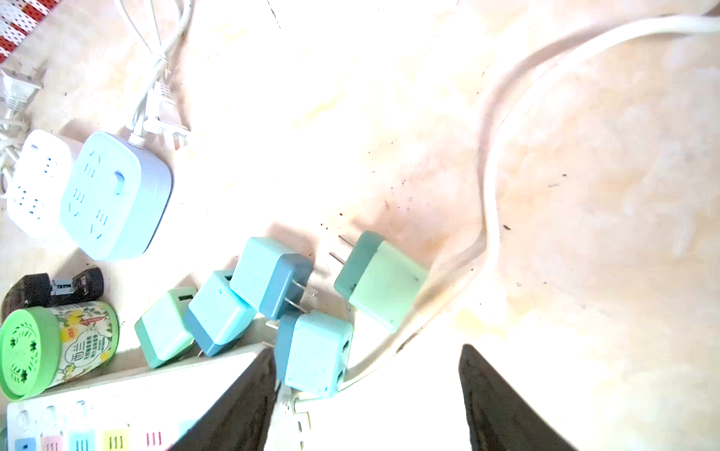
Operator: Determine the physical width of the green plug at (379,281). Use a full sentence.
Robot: To grasp the green plug at (379,281), the gripper must open about 4.5 centimetres.
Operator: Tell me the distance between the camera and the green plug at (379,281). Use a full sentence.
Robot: The green plug at (379,281) is at a depth of 14.7 centimetres.
